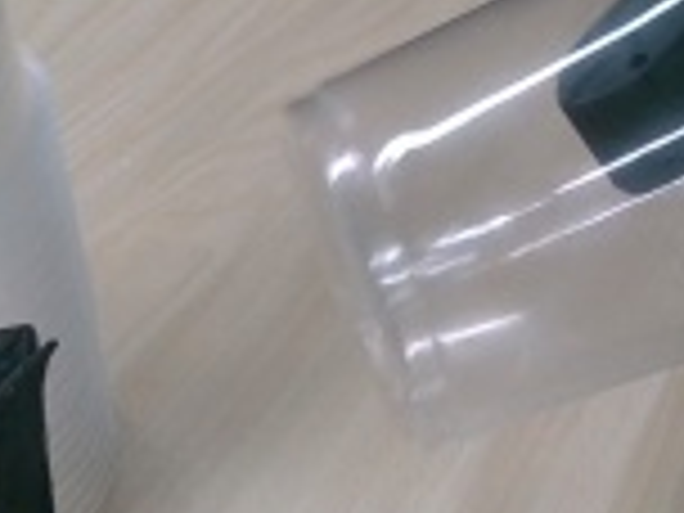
Q1. What is the distance between the camera and the spot at pixel (92,155)? In centimeters, please. No need to be exact. Just the number.
A1. 31

Q2. what is distance of the spot at pixel (362,362) to the camera
In centimeters, please. No need to be exact. Just the number.
A2. 25

Q3. Which of the spot at pixel (29,20) and the spot at pixel (285,411) is the camera farther from?
A3. spot at pixel (29,20)

Q4. how far apart the spot at pixel (110,339) and the spot at pixel (29,20)
In centimeters, please. No need to be exact. Just the number.
A4. 17

Q5. Give the 3D distance separating the spot at pixel (92,155) and the spot at pixel (132,465). In centimeters, please. No need to be exact. Just the number.
A5. 12

Q6. Estimate the camera's range to the spot at pixel (132,465). In centimeters, please. No need to be exact. Just the number.
A6. 22

Q7. In the actual world, the spot at pixel (123,69) is how far from the spot at pixel (362,362)? In centimeters, please. No need to be exact. Just the number.
A7. 16

